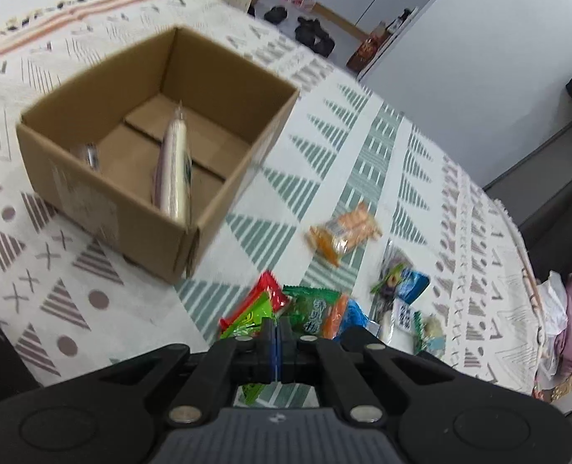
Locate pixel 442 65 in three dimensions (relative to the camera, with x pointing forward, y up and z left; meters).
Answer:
(1.217, 0.829, -0.771)

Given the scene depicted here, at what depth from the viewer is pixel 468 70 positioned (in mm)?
1162

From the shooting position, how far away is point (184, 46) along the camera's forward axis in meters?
0.27

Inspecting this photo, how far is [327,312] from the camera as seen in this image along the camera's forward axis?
0.25 metres

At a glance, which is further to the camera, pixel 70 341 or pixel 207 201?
pixel 207 201

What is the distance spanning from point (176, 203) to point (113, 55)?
0.14 m

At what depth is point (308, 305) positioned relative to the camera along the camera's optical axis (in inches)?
9.76

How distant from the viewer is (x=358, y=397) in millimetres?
63

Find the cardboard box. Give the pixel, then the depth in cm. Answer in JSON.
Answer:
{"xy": [143, 173], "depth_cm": 26.7}

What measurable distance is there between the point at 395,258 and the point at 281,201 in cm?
15.1

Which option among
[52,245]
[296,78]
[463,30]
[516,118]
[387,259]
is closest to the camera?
[52,245]

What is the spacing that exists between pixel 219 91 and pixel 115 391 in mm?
310

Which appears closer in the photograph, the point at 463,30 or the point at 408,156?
the point at 408,156

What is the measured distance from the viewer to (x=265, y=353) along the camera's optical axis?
96mm

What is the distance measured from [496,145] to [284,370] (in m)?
1.78

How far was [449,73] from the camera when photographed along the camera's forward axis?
122.3cm

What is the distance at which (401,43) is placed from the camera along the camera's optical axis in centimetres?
123.4

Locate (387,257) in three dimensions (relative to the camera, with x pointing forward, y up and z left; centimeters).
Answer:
(37.1, -3.0, -12.7)

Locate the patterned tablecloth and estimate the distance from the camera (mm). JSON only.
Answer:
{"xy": [363, 148], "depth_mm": 478}
